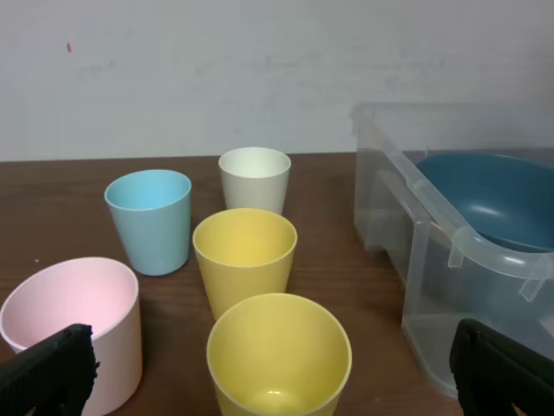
Sideways direction for the light blue cup @ (x=149, y=195) to reach alignment with the gripper, in image terms: right.
Horizontal move in the image needed to bring the yellow cup @ (x=244, y=238) to the pink cup @ (x=84, y=289): left.
the on-screen vertical direction for getting the light blue cup @ (x=149, y=195) to the pink cup @ (x=84, y=289) is down
